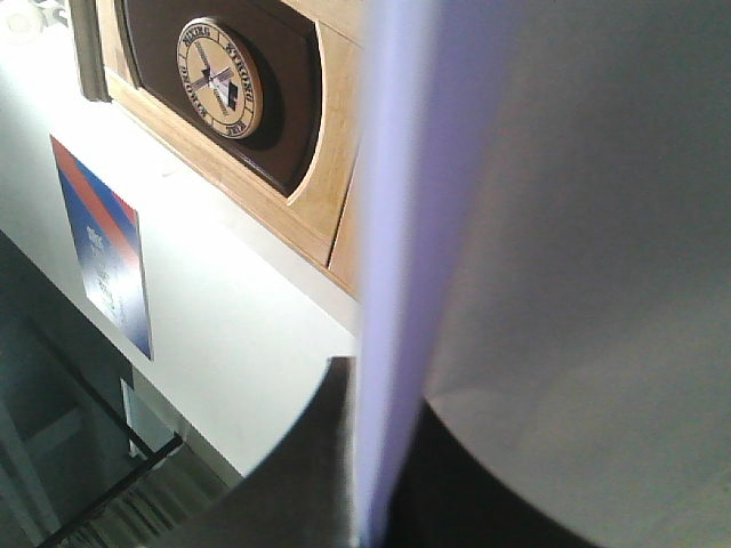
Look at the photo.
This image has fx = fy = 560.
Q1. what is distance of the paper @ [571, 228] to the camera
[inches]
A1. Around 13.9 inches.

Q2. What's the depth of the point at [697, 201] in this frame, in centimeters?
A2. Around 31.8 centimeters.

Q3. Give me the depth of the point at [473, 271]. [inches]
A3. Around 13.7 inches.

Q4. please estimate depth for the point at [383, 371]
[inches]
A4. Around 4.2 inches.

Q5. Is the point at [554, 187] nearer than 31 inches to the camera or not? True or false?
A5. True.

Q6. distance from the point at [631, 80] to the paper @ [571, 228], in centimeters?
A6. Around 9.1 centimeters.

